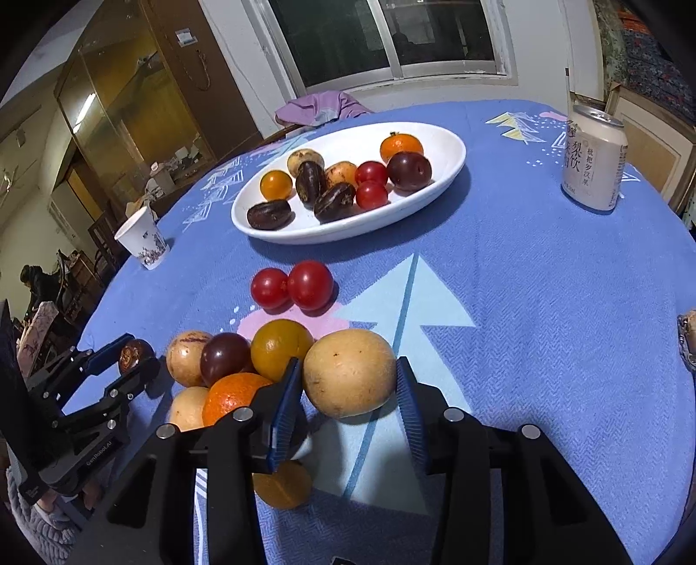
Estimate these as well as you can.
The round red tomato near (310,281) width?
approximately 0.030 meters
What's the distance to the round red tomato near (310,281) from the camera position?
approximately 0.169 meters
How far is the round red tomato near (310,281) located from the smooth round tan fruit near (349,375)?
approximately 0.078 meters
